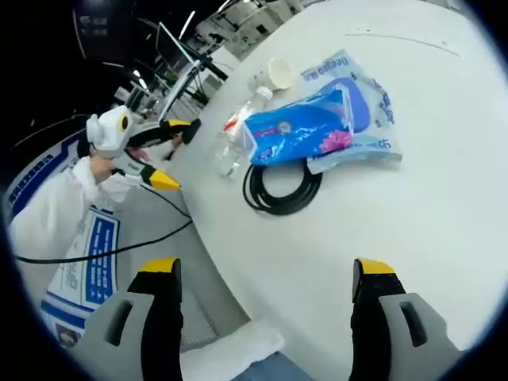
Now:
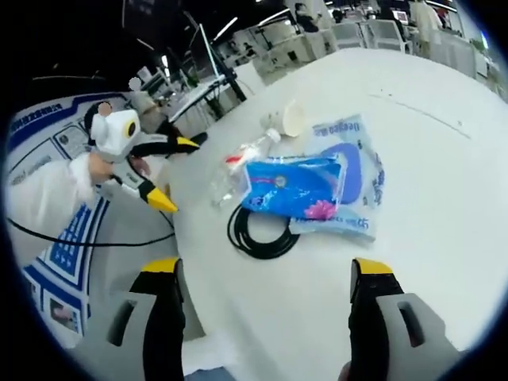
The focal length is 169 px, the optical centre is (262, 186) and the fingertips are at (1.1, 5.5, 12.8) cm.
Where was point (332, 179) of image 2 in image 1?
[338, 108]
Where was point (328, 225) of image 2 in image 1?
[348, 153]
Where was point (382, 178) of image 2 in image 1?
[388, 99]
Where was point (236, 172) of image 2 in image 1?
[237, 137]
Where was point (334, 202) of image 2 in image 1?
[347, 129]
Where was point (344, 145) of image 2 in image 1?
[338, 80]
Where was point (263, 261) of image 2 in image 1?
[290, 216]
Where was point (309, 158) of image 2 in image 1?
[307, 98]
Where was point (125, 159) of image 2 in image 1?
[123, 152]
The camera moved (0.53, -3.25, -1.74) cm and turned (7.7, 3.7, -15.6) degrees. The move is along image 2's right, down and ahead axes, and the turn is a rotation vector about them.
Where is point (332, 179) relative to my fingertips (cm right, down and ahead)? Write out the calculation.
Match in image 1: (338, 108)
Lens distortion: too large to triangulate
Depth ≈ 18.8 cm
Right of the camera ≈ 8.3 cm
Down from the camera ≈ -0.8 cm
Offset = (right, down, depth) - fingertips = (8.3, -0.8, 18.8) - (1.1, 5.5, 12.8) = (7.2, -6.3, 6.0) cm
Would the fingertips close on that exact spot? no
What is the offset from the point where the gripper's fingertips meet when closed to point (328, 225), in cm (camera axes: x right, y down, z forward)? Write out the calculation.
Match in image 1: (348, 153)
Lens distortion: too large to triangulate
Depth ≈ 16.8 cm
Right of the camera ≈ 7.0 cm
Down from the camera ≈ 4.3 cm
Offset = (right, down, depth) - fingertips = (7.0, 4.3, 16.8) - (1.1, 5.5, 12.8) = (5.9, -1.2, 4.0) cm
Would the fingertips close on that exact spot? no
